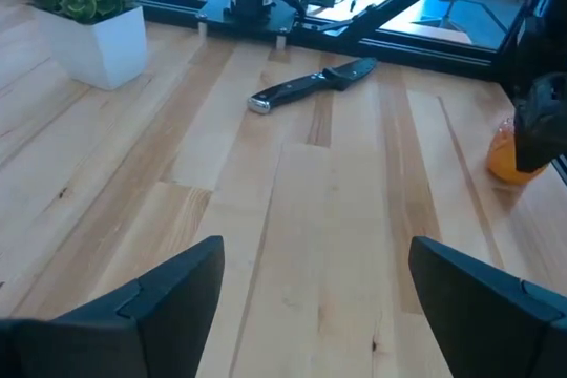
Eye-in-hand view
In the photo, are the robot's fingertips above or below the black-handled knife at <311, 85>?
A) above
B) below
B

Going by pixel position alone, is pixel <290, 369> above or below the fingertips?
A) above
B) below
B

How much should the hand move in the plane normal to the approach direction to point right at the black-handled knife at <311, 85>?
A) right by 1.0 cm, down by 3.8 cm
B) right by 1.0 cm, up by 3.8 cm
B

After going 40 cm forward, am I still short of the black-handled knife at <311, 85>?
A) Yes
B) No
B

